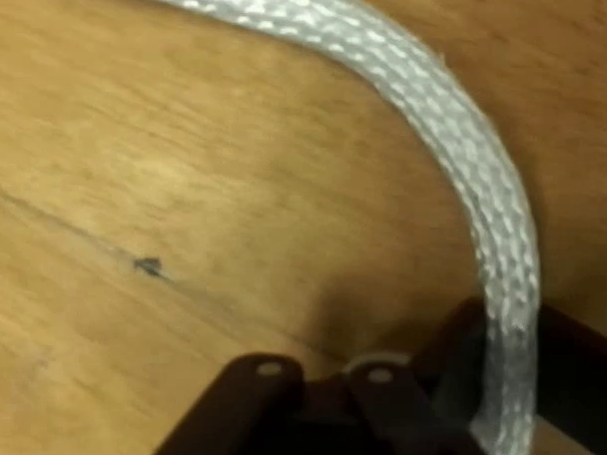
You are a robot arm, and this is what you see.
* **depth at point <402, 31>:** 5.9 inches
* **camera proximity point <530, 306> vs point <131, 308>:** point <530, 306>
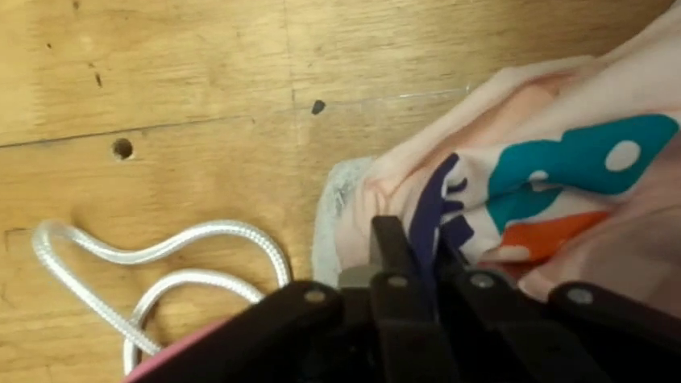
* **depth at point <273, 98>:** 9.8 inches
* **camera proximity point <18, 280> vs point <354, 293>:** point <354, 293>
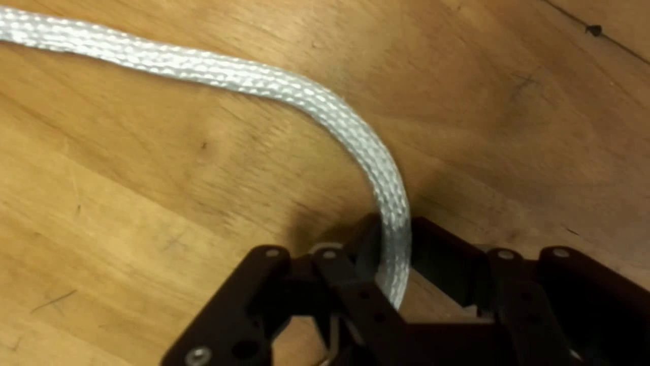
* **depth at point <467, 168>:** 6.4 inches
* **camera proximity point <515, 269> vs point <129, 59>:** point <515, 269>
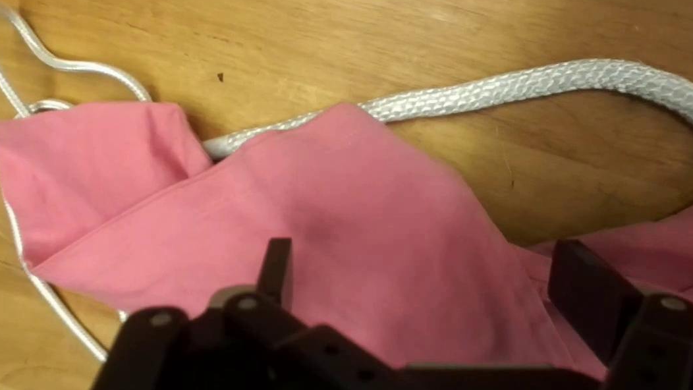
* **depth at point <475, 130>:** 9.3 inches
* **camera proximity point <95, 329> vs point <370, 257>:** point <370, 257>
